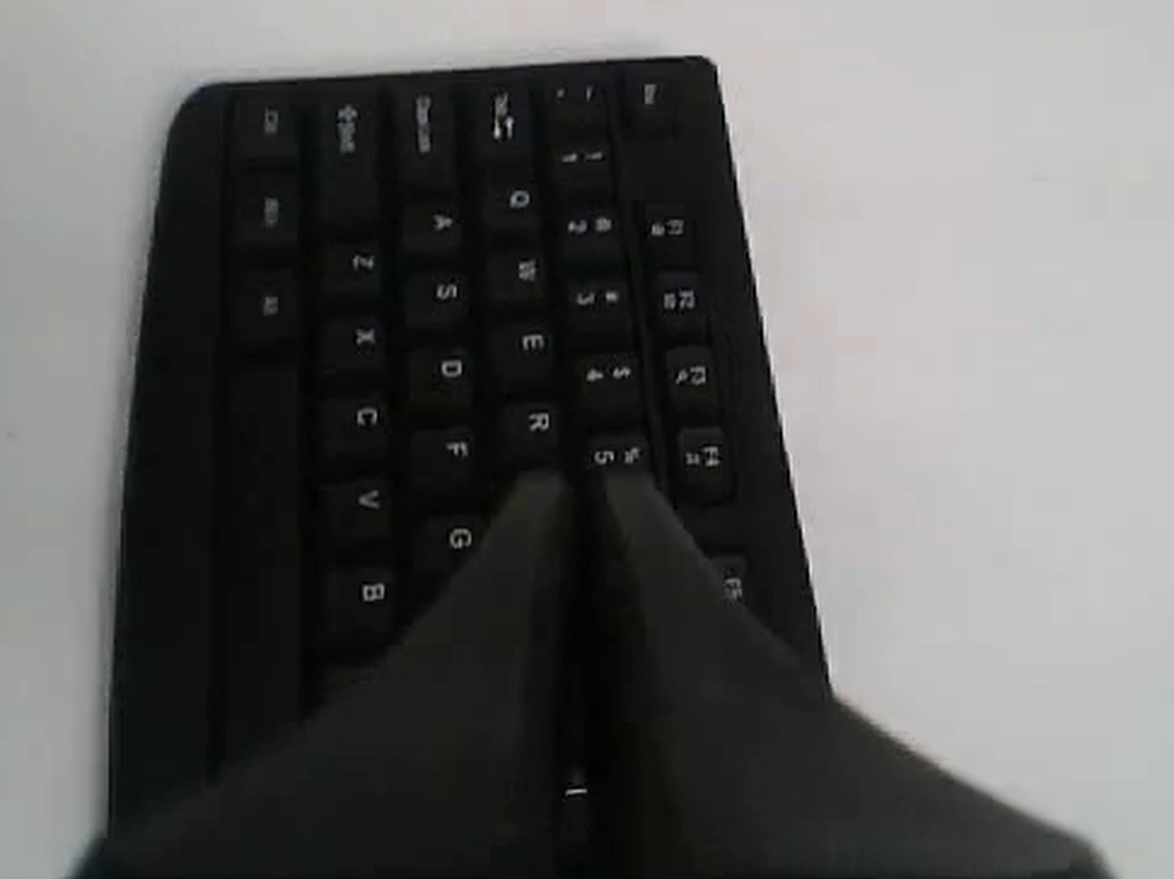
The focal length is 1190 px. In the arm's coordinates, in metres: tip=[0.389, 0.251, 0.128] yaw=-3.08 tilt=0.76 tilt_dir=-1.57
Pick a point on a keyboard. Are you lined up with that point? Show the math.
Keyboard: at (436, 286)
Going straight down, the gripper lands at: (518, 715)
Gap right in the picture ≈ -0.022 m
Gap up in the picture ≈ 0.094 m
Picture right, in the arm's axes = (cos(yaw), sin(yaw)) = (cos(-3.08), sin(-3.08)) = (-0.998, -0.062)
Picture up, in the arm's axes = (-sin(yaw), cos(yaw)) = (0.062, -0.998)
Move = gap right × picture right + gap up × picture up = -0.022 × (-0.998, -0.062) + 0.094 × (0.062, -0.998) = (0.028, -0.092) m
Goal = tip + move = (0.389, 0.251) + (0.028, -0.092) = (0.417, 0.159) m
Distance to move = √(0.028² + (-0.092)²) = 0.096 m
Lined up (within 0.02 m)? 0.096 ≥ 0.02, so no
